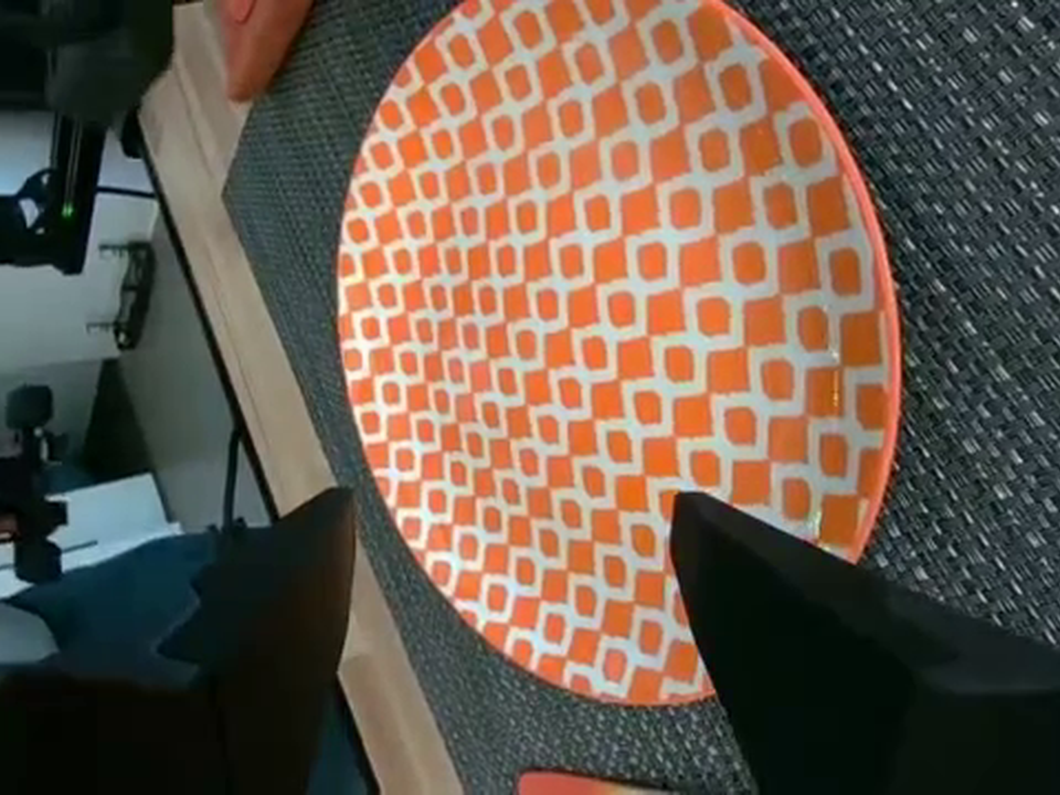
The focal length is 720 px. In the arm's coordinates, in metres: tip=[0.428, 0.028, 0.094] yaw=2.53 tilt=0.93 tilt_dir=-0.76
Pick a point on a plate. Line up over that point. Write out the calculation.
Plate: at (630, 310)
Spot straight below the gripper: (809, 427)
Offset right in the image ≈ -0.055 m
Offset up in the image ≈ 0.020 m
Image right, in the arm's axes = (cos(yaw), sin(yaw)) = (cos(2.53), sin(2.53)) = (-0.819, 0.574)
Image up, in the arm's axes = (-sin(yaw), cos(yaw)) = (-0.574, -0.819)
Move = offset right × image right + offset up × image up = -0.055 × (-0.819, 0.574) + 0.020 × (-0.574, -0.819) = (0.034, -0.048) m
Target = tip + move = (0.428, 0.028) + (0.034, -0.048) = (0.462, -0.020) m
Distance to move = √(0.034² + (-0.048)²) = 0.059 m
Already lined up (within 0.02 m)? 0.059 ≥ 0.02, so no
